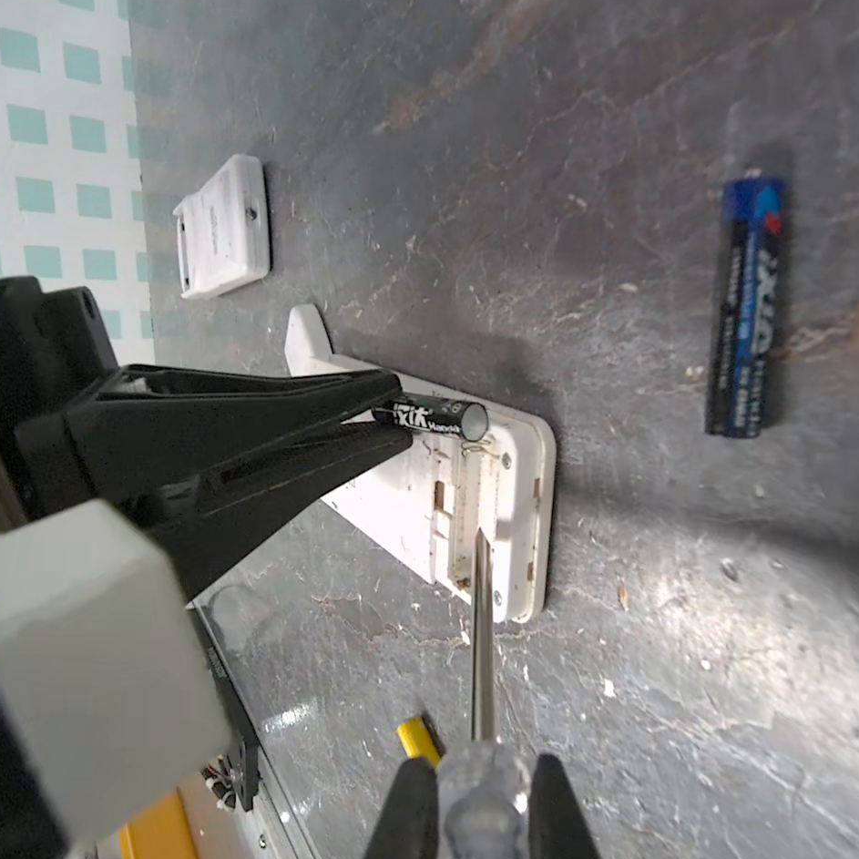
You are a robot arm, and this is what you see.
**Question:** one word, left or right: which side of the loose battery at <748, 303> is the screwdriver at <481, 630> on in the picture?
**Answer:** left

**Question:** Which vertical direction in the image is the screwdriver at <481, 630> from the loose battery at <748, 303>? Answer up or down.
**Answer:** down

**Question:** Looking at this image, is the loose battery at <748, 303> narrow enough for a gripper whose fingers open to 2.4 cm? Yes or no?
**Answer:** Yes

